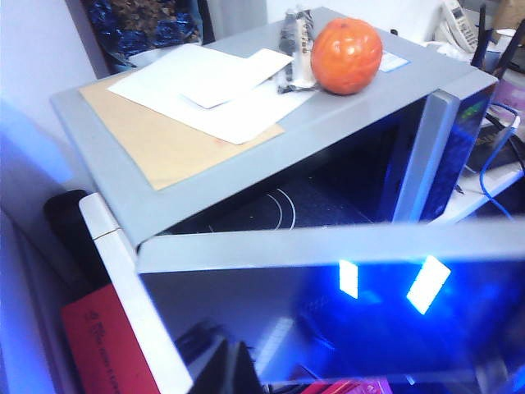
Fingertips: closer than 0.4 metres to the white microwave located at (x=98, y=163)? yes
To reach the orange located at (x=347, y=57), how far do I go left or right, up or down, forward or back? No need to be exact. right: 0.09 metres / up: 0.02 metres / forward: 0.35 metres
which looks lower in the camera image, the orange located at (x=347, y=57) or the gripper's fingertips the gripper's fingertips
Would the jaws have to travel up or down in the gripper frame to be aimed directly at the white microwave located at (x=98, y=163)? down
